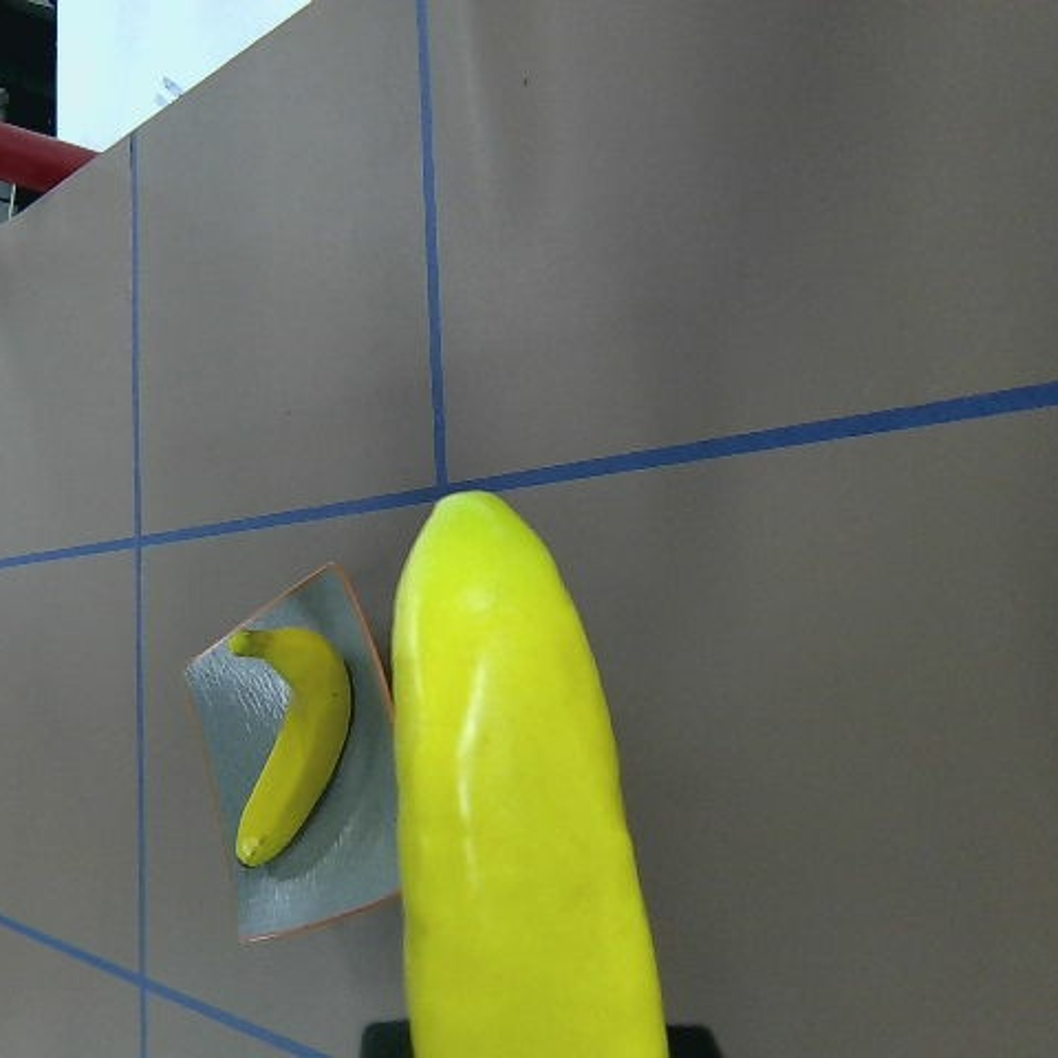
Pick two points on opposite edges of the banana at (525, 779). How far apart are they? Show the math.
Physical size ≈ 3.2 cm
Endpoints: (399, 795), (616, 768)
Size in pixels = √((616 − 399)² + (795 − 768)²) = 219 px
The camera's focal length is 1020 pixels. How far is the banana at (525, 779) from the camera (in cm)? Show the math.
Depth = focal length × physical size / size in pixels = 1020 × 3.2 / 219 = 14.9 cm
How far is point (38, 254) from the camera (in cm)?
113.7
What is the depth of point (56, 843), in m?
1.057
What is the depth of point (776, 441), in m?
0.512
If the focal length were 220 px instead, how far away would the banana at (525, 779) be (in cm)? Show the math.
Depth = focal length × physical size / size in pixels = 220 × 3.2 / 219 = 3.2 cm
